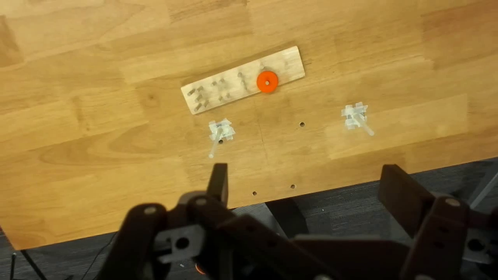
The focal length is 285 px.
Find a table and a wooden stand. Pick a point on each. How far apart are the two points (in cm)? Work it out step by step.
Table: at (117, 129), depth ~ 54.5 cm
Wooden stand: at (234, 84), depth ~ 50.4 cm
Difference in the image plane ~ 23.8 cm
Depth difference = 54.5 - 50.4 = 4.1 cm
Straight-line distance = sqrt(difference in the image plane**2 + depth difference**2) = sqrt(23.8**2 + 4.1**2) = 24.2 cm
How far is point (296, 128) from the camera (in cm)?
54.6
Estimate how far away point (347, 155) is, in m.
0.566
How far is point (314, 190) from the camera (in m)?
0.594
